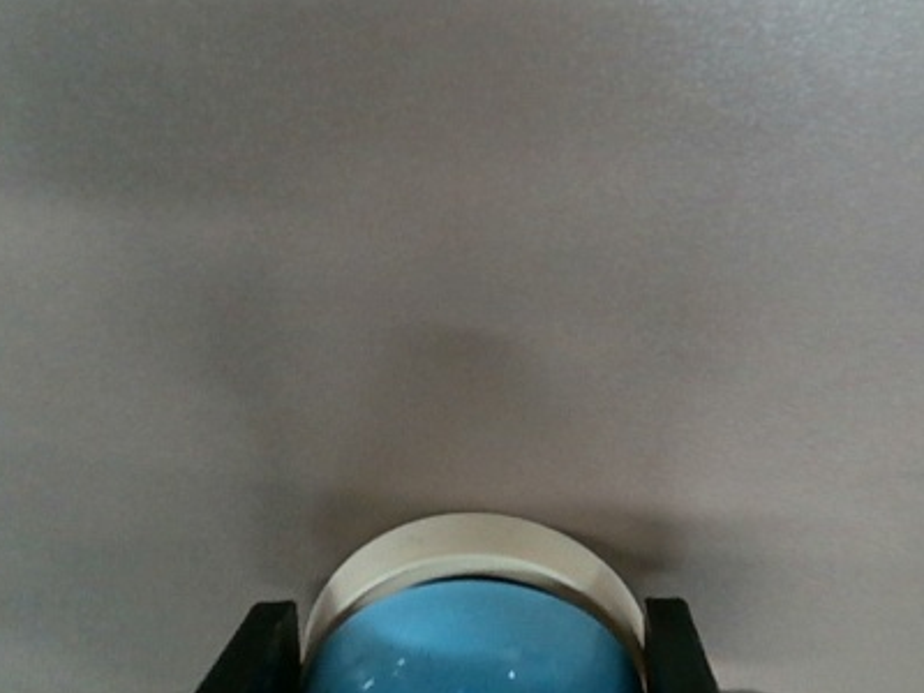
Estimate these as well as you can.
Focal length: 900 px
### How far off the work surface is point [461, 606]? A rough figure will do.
2 cm

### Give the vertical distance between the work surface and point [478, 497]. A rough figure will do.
0 cm

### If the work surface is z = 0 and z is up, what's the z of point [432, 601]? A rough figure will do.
2 cm

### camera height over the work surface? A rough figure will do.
13 cm

